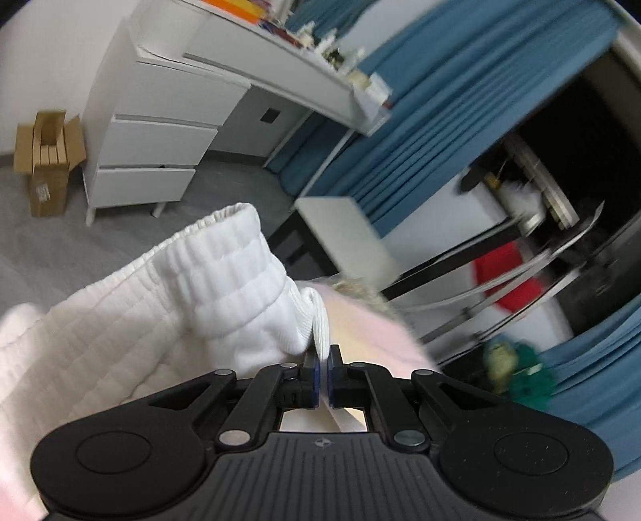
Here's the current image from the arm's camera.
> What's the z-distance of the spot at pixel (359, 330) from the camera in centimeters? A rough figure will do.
37 centimeters.
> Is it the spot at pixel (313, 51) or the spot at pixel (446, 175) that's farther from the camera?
The spot at pixel (446, 175).
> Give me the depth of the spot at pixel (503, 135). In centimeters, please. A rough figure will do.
117 centimeters.
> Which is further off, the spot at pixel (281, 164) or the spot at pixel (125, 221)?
The spot at pixel (281, 164).
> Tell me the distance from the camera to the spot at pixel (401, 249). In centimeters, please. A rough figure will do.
162 centimeters.
